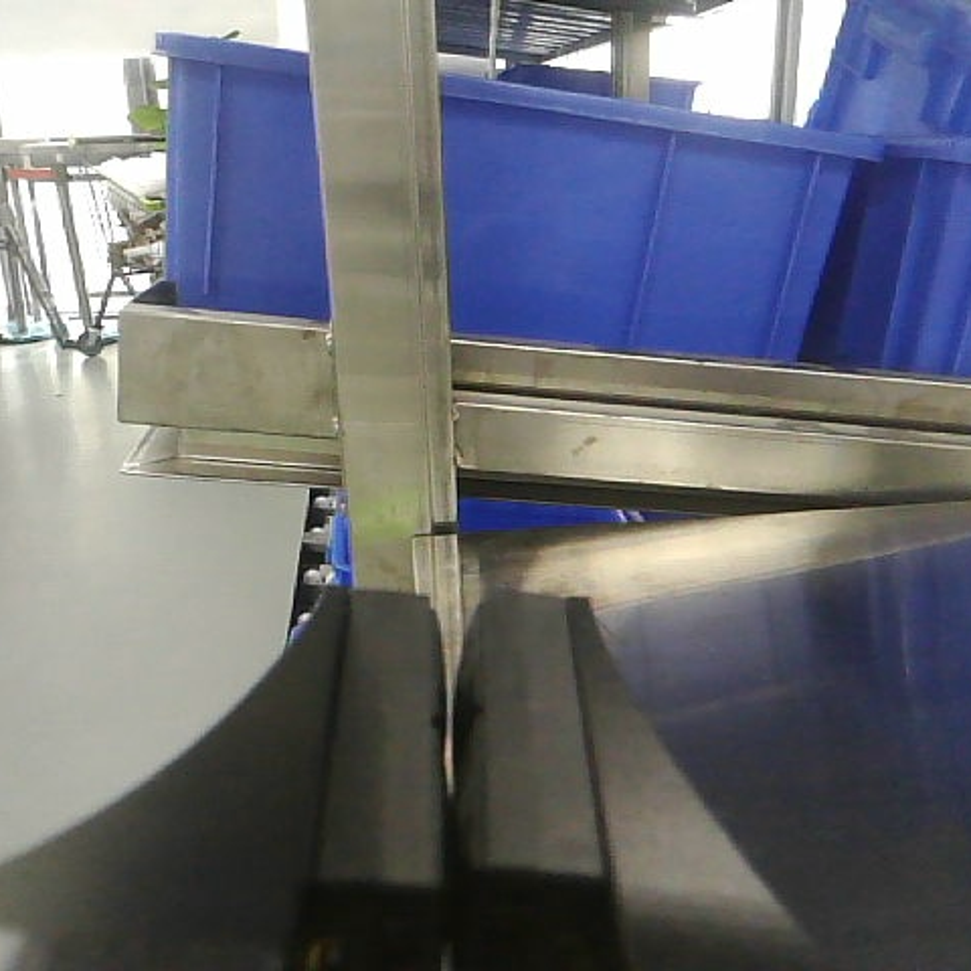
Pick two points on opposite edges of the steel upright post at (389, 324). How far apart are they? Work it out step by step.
Physical size: about 5.9 cm
Opposite edges: (334, 328), (447, 321)
Size in the image = sqrt((447 - 334)^2 + (328 - 321)^2) = 113 px
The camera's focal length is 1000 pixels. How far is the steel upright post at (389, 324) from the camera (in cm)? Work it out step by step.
Distance = focal length * physical size / size in the image = 1000 * 5.9 / 113 = 52.2 cm
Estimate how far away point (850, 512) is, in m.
0.573
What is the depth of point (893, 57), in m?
0.737
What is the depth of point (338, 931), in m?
0.069
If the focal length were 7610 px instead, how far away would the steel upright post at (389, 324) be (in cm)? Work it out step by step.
Distance = focal length * physical size / size in the image = 7610 * 5.9 / 113 = 397.3 cm
